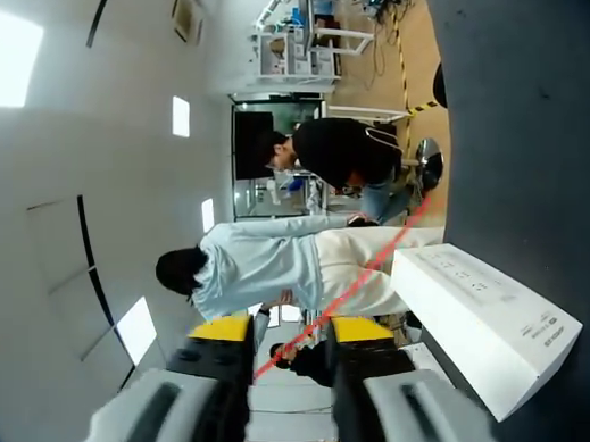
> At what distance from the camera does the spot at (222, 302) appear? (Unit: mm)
827
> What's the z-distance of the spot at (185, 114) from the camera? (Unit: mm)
3260
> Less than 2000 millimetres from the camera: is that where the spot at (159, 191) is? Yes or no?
No.
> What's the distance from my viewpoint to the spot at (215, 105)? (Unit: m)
4.625
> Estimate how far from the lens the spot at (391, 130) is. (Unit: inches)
77.3
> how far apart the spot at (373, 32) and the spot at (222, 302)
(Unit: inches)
115.6
